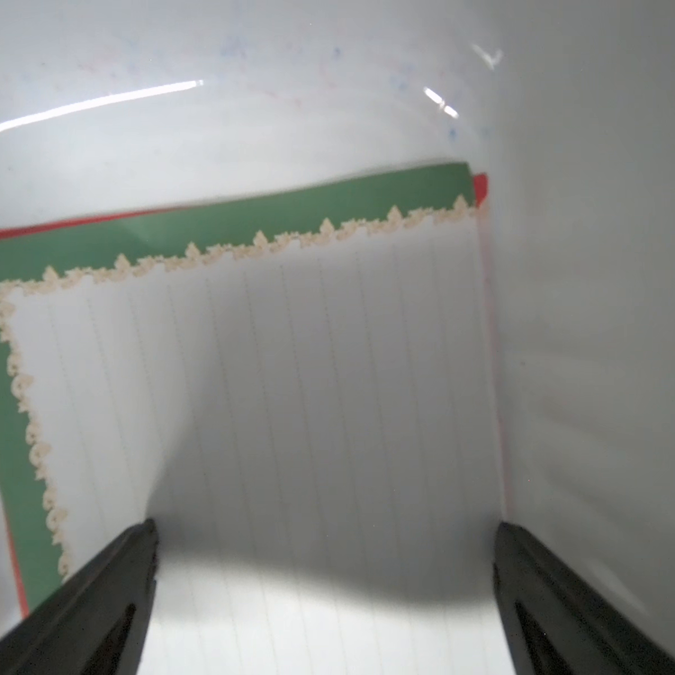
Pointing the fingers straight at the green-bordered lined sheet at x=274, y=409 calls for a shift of 1.5 cm left and 2.9 cm up.
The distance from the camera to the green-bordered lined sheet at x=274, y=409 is 9.5 cm.
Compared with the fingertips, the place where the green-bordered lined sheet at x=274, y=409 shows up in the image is higher.
